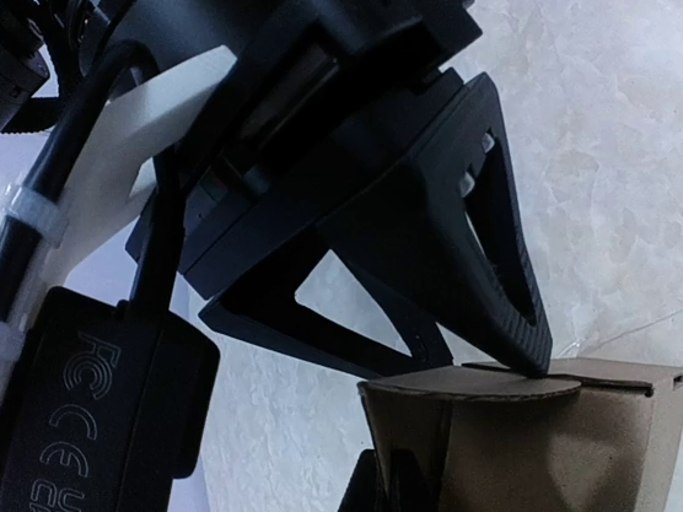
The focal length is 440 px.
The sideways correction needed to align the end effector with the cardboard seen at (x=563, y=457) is 5 centimeters right.
